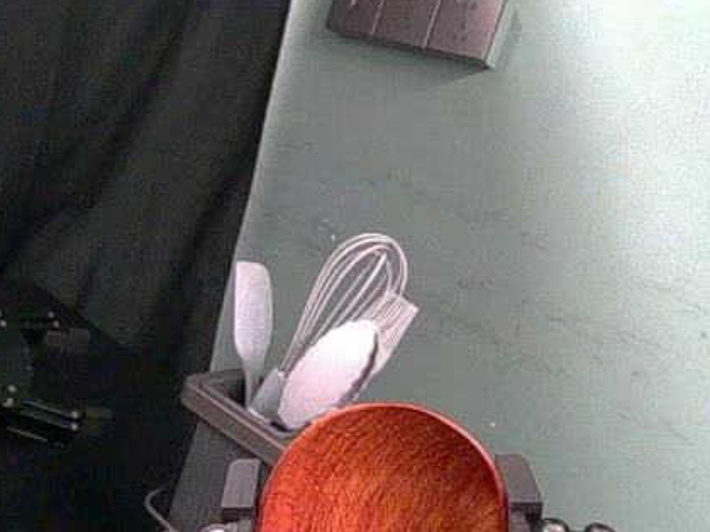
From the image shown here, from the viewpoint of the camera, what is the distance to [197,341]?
106.8 centimetres

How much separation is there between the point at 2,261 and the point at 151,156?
241 mm

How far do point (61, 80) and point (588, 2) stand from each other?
0.650 m

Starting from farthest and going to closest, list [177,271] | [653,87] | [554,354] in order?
1. [177,271]
2. [554,354]
3. [653,87]

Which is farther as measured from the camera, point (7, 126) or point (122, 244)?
point (122, 244)

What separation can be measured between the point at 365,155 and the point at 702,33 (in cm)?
44.1

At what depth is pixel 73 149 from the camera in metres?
0.855

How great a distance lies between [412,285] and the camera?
0.926 m

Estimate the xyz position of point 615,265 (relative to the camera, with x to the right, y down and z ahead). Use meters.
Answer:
(0.303, -0.002, 0.787)

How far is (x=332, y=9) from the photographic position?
931mm

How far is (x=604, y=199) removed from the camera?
0.790 metres

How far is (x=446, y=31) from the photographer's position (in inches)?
33.18

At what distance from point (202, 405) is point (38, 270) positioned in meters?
0.642

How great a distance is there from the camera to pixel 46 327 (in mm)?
469

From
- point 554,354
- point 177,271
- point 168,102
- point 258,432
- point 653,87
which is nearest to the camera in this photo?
point 258,432

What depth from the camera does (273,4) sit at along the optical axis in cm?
94.2

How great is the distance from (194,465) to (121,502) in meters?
0.178

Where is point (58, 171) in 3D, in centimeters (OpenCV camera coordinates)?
(-38.9, -12.4, 85.5)

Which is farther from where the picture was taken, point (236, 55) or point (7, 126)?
point (236, 55)

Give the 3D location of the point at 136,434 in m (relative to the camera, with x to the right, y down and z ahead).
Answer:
(-0.203, 0.156, 0.618)

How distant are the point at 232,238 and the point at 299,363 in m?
0.721

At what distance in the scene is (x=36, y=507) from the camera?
0.476 metres
